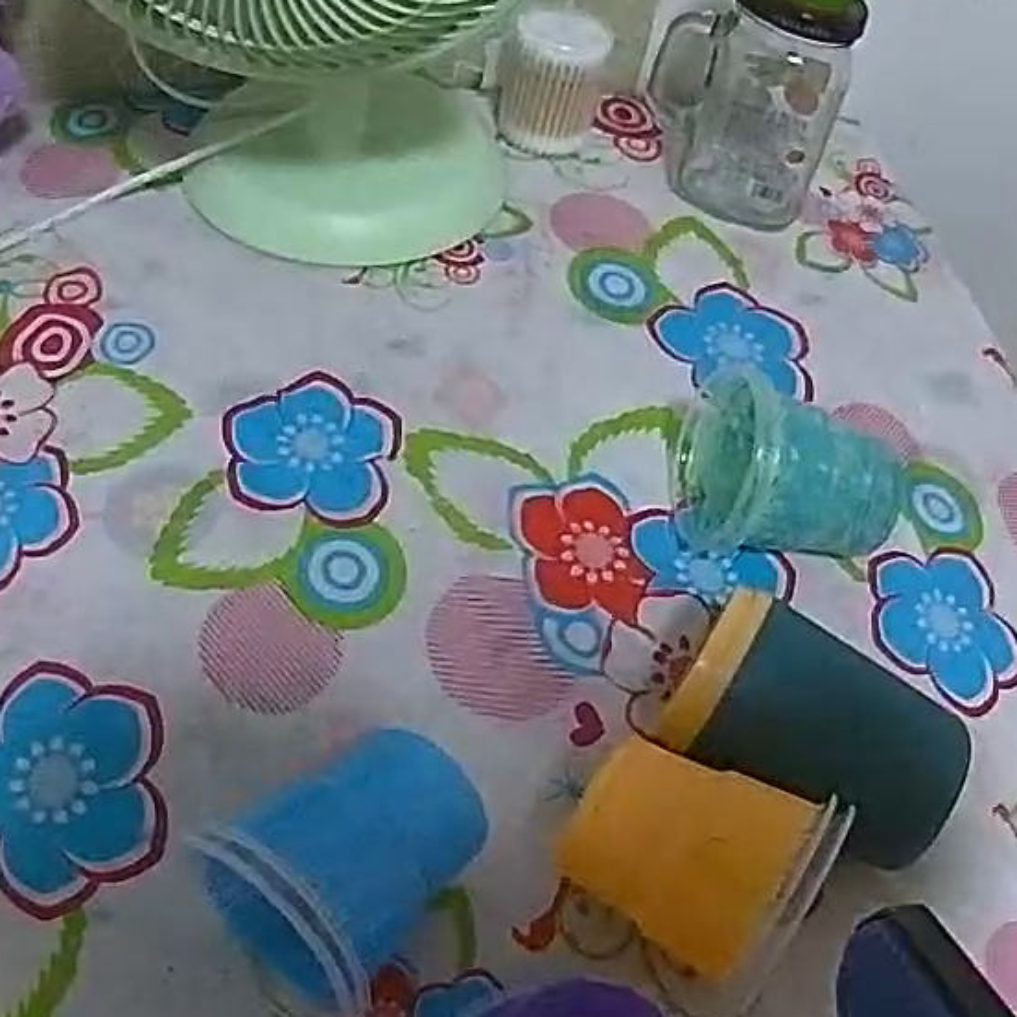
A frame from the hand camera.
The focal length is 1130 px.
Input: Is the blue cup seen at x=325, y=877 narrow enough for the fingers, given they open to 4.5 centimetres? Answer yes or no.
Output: No
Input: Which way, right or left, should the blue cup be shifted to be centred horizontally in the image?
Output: right
